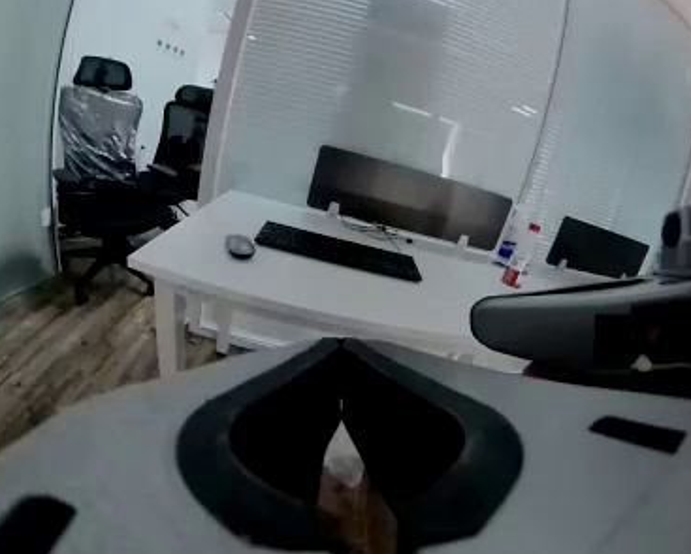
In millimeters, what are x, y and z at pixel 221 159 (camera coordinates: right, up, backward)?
(-478, 431, -959)

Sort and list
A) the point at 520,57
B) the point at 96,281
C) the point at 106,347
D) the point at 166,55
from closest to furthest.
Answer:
the point at 520,57 < the point at 106,347 < the point at 96,281 < the point at 166,55

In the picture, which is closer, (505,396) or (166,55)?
(505,396)

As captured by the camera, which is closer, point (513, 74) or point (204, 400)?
point (204, 400)

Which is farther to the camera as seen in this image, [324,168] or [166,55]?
[166,55]

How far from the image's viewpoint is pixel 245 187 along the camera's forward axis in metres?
1.01

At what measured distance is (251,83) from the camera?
0.84 meters

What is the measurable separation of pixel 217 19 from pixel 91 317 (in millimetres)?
3252

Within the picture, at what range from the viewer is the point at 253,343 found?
1.37 metres

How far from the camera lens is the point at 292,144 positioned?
0.94m

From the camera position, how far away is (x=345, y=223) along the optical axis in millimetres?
1020

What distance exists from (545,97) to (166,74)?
2.88 metres

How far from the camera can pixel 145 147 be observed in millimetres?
1934

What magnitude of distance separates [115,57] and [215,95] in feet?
4.64

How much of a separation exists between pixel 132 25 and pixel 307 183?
1957 mm

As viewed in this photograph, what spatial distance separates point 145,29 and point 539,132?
270.3 cm

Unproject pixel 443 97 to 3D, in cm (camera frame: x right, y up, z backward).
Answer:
(37.3, 64.5, -87.7)

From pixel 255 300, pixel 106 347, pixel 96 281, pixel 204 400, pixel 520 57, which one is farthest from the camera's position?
pixel 96 281

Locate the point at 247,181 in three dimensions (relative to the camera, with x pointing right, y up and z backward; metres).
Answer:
(-0.376, 0.351, -1.004)

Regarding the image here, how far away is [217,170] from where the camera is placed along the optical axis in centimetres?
96.8

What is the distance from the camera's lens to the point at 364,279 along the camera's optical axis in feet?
2.27

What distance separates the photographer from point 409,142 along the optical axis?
953 millimetres

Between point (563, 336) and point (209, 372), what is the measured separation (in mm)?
121
